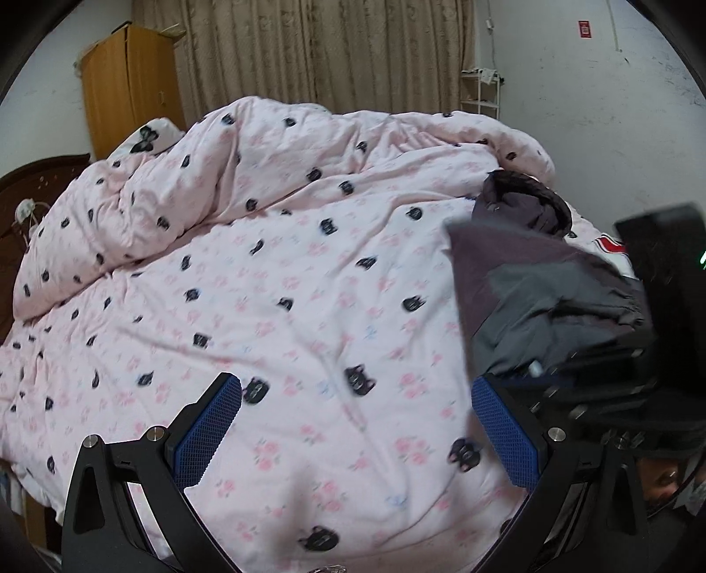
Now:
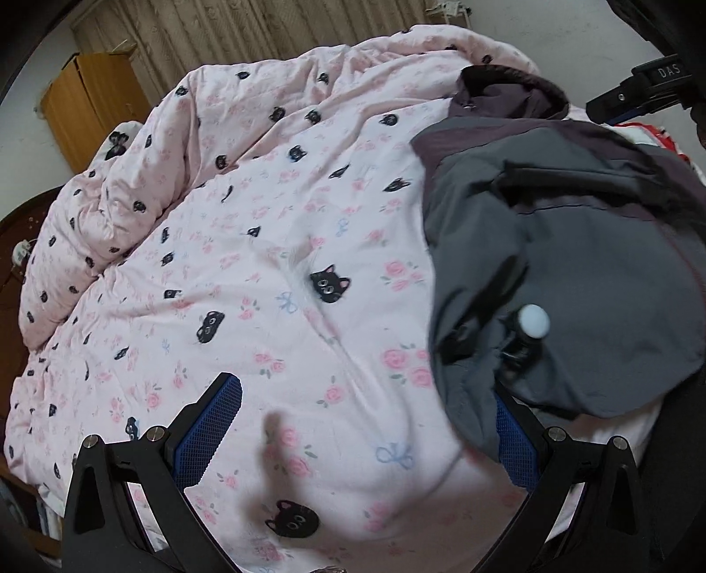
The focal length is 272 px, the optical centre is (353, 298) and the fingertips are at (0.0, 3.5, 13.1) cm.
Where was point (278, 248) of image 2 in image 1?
[311, 332]
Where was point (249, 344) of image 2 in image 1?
[295, 416]
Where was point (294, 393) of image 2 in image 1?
[334, 459]
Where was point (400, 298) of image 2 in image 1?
[410, 402]
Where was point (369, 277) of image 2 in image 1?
[390, 382]
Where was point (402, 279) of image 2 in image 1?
[412, 388]
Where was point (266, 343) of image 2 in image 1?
[309, 418]
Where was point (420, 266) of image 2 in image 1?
[426, 380]
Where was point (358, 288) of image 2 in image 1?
[382, 388]
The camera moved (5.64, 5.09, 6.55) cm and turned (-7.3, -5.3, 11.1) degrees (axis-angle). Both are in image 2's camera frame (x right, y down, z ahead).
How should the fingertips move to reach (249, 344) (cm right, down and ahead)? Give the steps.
Same point in image 1: (295, 416)
Lens distortion: small
With the camera's turn undone = (295, 416) rotated by (7.3, 5.3, -11.1) degrees = (342, 382)
Disparity in x = 342 − 249 = 93 px
Pixels from centre = 342 − 353 = -11 px
Depth = (focal length × move right − pixels from centre × move ahead) ÷ disparity = (272 × 5.64 − (-11) × 6.55) ÷ 93 = (1534.08 − (-72.05)) ÷ 93 = 1606.13 ÷ 93 = 17.3 cm
Right of the camera ≈ -7.1 cm
Down from the camera ≈ 3.1 cm
From the fingertips = (right, down, depth) − fingertips = (-7.1, 3.1, 17.3) − (0.0, 3.5, 13.1) = (-7.1, -0.4, 4.2) cm
If I closed now, would that point be between the fingertips? no
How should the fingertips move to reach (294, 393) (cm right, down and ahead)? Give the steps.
Same point in image 1: (334, 459)
Lens distortion: noticeable, but triangulation still works here
With the camera's turn undone = (334, 459) rotated by (7.3, 5.3, -11.1) degrees = (386, 414)
Disparity in x = 386 − 294 = 92 px
Pixels from centre = 386 − 353 = 33 px
Depth = (focal length × move right − pixels from centre × move ahead) ÷ disparity = (272 × 5.64 − 33 × 6.55) ÷ 92 = (1534.08 − 216.15) ÷ 92 = 1317.93 ÷ 92 = 14.3 cm
Right of the camera ≈ -3.3 cm
Down from the camera ≈ 5.3 cm
From the fingertips = (right, down, depth) − fingertips = (-3.3, 5.3, 14.3) − (0.0, 3.5, 13.1) = (-3.3, 1.8, 1.2) cm
If I closed now, would that point be between the fingertips? no
